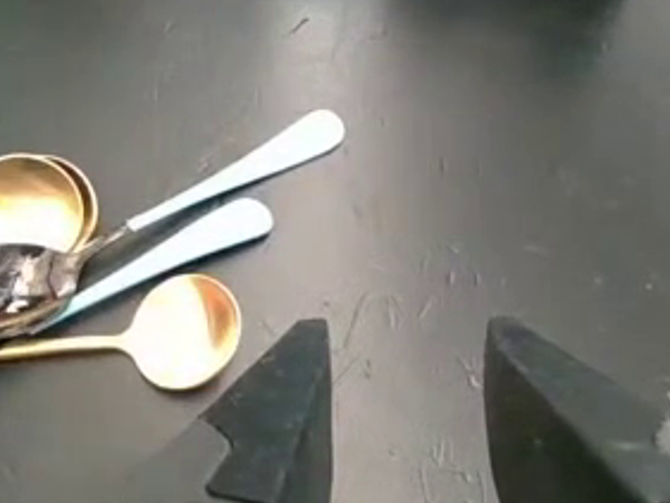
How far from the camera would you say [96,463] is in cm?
25.1

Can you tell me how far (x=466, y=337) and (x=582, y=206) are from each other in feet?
0.27

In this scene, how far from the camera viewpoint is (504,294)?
0.30m

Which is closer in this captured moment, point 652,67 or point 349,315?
point 349,315

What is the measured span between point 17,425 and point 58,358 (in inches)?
0.97

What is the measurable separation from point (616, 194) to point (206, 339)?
18.5 cm

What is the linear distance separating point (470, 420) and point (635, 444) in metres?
0.21

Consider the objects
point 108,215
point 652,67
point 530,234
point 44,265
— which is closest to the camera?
point 44,265

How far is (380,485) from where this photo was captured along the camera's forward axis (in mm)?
265

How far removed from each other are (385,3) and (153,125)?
0.397 feet

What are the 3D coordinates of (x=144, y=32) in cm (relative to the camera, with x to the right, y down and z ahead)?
(-7.9, -9.1, 31.9)

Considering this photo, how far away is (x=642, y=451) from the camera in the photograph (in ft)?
0.23

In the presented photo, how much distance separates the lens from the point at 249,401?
3.09 inches

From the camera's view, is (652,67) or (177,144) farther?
(652,67)

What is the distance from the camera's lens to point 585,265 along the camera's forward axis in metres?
0.31

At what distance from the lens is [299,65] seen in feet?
1.07

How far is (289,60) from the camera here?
0.33m

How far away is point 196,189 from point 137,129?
0.04 meters

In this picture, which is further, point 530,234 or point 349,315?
point 530,234

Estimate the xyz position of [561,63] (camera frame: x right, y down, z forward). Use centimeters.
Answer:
(10.3, -8.6, 35.3)

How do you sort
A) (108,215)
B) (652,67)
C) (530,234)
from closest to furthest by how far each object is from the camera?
(108,215) → (530,234) → (652,67)

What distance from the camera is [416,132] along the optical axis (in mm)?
324

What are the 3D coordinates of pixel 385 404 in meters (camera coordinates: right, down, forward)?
(0.018, 0.054, 0.276)
